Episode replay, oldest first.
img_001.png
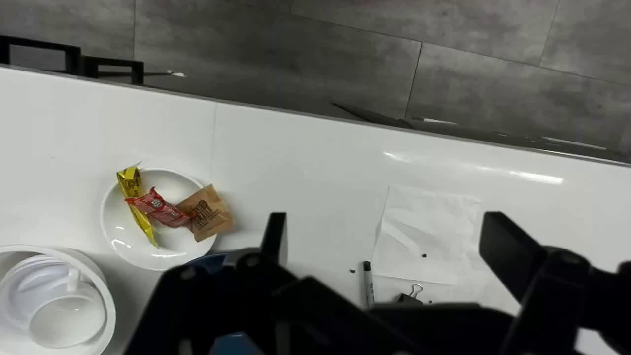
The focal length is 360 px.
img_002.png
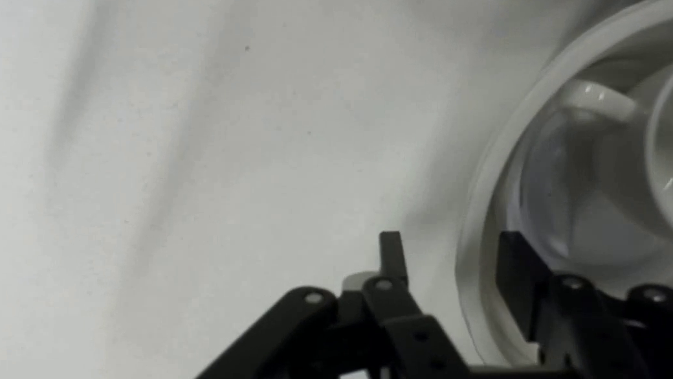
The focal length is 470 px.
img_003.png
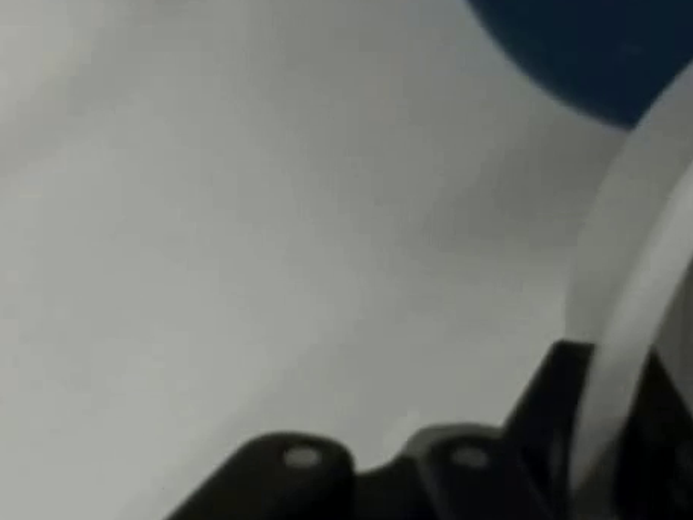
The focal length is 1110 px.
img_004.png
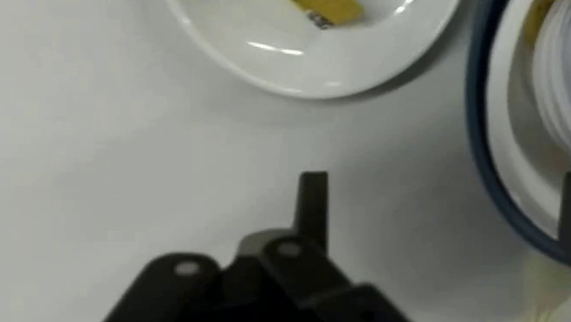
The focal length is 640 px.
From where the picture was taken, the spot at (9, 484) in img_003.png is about 34.3 cm away.
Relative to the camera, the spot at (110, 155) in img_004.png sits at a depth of 27.5 cm.
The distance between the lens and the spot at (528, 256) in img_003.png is 36.2 cm.
